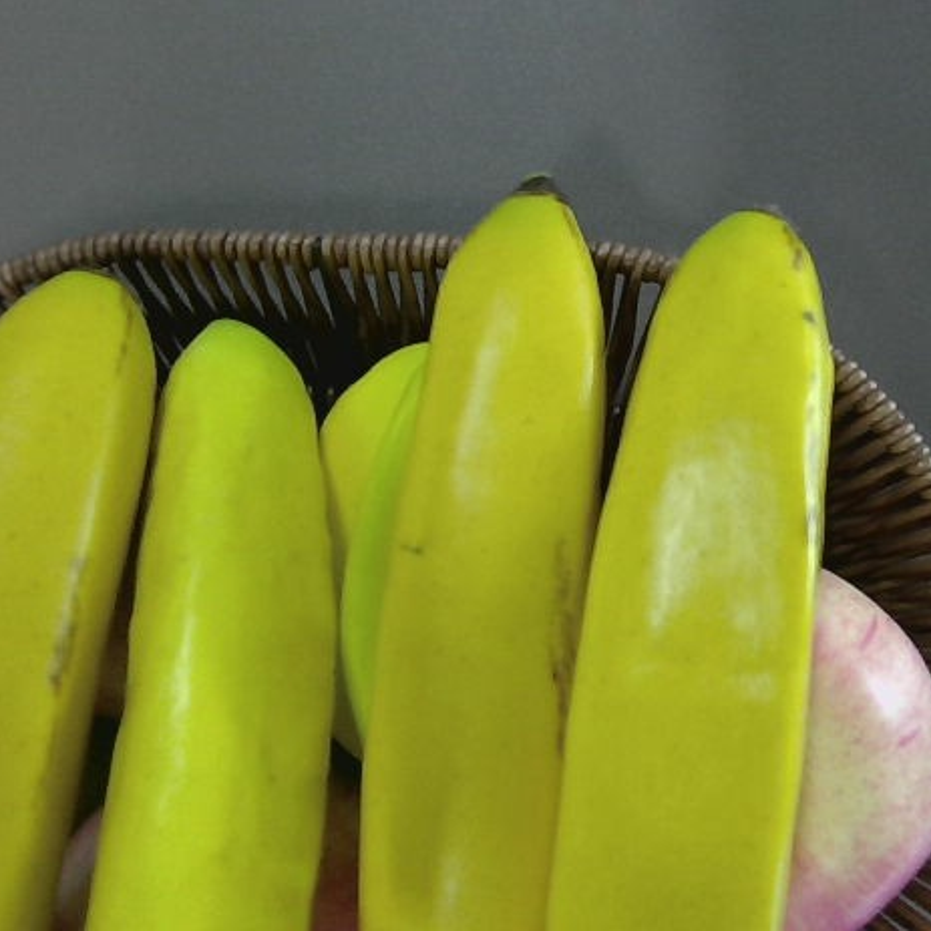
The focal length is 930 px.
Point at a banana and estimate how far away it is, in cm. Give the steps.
Location: (690, 684)
Edges: (592, 564), (812, 587)
Apparent size = √((812 - 592)² + (587 - 564)²) = 221 px
Real size ≈ 3.7 cm
Depth = focal length · real size / apparent size = 930 · 3.7 / 221 = 15.6 cm
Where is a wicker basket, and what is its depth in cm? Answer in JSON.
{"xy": [338, 298], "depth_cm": 23.2}
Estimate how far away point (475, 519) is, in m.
0.16
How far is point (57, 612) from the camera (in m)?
0.17
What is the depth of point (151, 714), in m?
0.17
